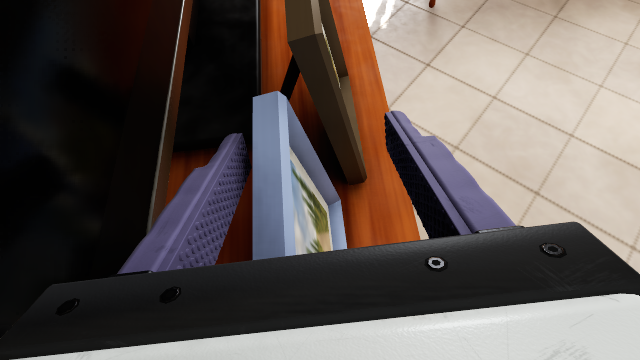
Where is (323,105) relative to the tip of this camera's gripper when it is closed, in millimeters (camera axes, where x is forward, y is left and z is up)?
(30, -5, 28)

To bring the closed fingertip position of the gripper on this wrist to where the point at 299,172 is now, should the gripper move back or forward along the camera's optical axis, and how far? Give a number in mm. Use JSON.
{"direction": "forward", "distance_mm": 37}

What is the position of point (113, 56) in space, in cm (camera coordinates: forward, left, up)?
(18.9, 11.6, 7.0)

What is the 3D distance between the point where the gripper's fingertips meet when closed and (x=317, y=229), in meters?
0.082

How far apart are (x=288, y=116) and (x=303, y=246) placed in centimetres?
8.2

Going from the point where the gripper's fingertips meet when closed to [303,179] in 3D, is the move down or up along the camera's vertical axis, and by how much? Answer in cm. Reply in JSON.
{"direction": "down", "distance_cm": 2.4}

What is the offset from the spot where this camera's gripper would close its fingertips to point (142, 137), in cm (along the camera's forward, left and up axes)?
(0.5, 10.9, 0.3)

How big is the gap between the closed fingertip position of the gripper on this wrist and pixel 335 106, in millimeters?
45

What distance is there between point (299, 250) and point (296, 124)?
81 mm

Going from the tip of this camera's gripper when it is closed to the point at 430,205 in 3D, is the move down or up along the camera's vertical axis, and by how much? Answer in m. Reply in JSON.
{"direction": "down", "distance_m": 0.033}

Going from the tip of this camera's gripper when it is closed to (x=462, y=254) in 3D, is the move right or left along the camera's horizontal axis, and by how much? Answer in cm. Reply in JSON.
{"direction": "right", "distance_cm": 3.4}

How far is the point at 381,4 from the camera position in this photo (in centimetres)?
179.8

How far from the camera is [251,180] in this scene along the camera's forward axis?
36.0 cm

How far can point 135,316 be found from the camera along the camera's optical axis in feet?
0.232

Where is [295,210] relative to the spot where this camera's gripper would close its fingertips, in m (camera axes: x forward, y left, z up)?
(0.004, 0.013, -0.043)

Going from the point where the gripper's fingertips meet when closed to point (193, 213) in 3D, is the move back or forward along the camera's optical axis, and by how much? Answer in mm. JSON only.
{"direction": "back", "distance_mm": 80}

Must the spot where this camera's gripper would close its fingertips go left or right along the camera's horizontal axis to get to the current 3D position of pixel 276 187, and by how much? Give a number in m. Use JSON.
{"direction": "left", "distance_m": 0.019}

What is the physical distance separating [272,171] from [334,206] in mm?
162

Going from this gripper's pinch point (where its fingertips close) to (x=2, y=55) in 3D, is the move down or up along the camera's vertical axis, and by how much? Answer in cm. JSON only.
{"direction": "up", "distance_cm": 2.1}

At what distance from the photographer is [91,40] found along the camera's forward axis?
0.171 metres
